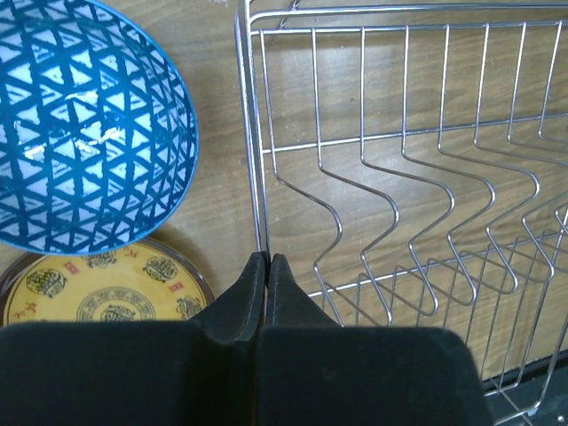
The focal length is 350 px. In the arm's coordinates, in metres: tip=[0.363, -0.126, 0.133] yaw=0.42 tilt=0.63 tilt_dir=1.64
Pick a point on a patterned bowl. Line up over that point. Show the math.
Patterned bowl: at (80, 133)
Spot straight below the gripper: (239, 199)
Error right in the picture ≈ -0.092 m
Error up in the picture ≈ 0.051 m
Picture right, in the arm's axes = (cos(yaw), sin(yaw)) = (cos(0.42), sin(0.42)) = (0.913, 0.408)
Picture up, in the arm's axes = (-sin(yaw), cos(yaw)) = (-0.408, 0.913)
Move = error right × picture right + error up × picture up = -0.092 × (0.913, 0.408) + 0.051 × (-0.408, 0.913) = (-0.105, 0.009) m
New position = tip + move = (0.363, -0.126) + (-0.105, 0.009) = (0.258, -0.117) m
Length of the move = √((-0.105)² + 0.009²) = 0.105 m
Lined up to begin with (within 0.02 m)? 0.105 ≥ 0.02, so no
